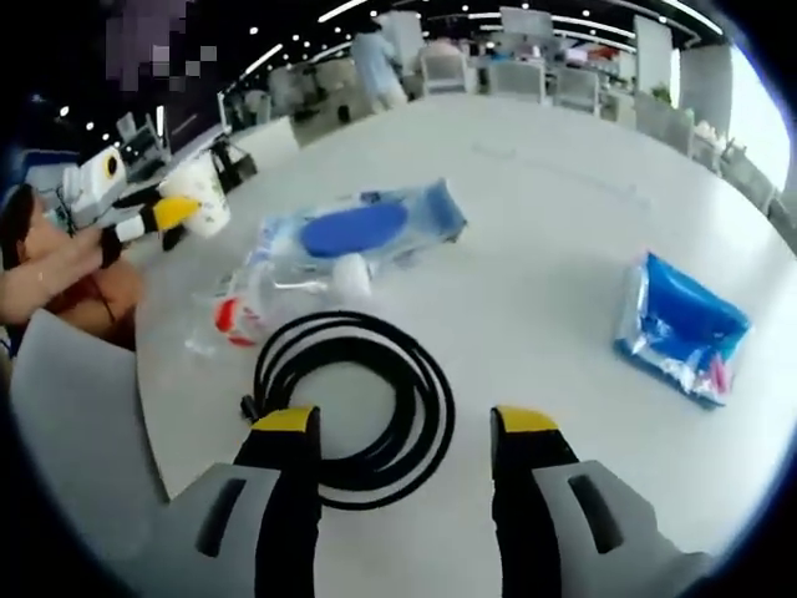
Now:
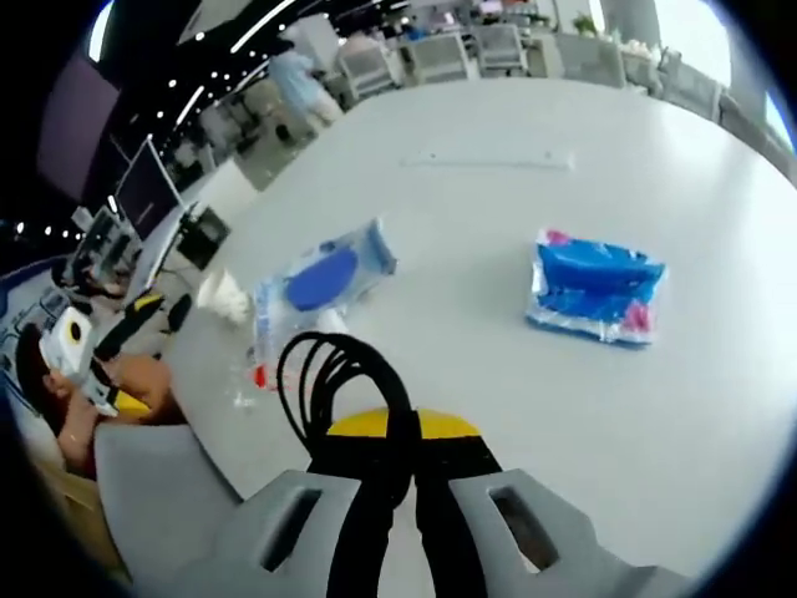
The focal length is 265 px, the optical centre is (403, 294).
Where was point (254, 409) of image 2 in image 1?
[207, 359]
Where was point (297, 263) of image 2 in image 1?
[326, 205]
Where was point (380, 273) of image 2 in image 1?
[436, 236]
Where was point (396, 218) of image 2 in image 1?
[463, 191]
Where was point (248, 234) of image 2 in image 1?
[279, 175]
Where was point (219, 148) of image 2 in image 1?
[278, 109]
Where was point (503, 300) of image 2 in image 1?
[588, 314]
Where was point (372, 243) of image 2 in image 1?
[434, 203]
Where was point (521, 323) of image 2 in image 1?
[604, 346]
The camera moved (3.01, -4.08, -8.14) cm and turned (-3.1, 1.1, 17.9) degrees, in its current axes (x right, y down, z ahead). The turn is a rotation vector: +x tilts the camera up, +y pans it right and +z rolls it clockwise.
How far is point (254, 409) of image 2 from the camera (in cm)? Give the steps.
In image 1: (207, 359)
Lens distortion: too large to triangulate
Depth: about 26.7 cm
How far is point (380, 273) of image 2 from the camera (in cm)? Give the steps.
In image 1: (436, 236)
Lens distortion: small
Corrected for the turn = (436, 236) rotated by (3.1, -1.1, -17.9) degrees = (409, 214)
Shift in y = 214 - 273 = -59 px
Pixels from centre = 214 - 294 = -80 px
Depth = (focal length * move down - pixels from centre * move ahead) / shift = (265 * (-4.08) - (-80) * (-8.14)) / (-59) = (-1081.2 - 651.2) / (-59) = -1732.4 / (-59) = 29.4 cm
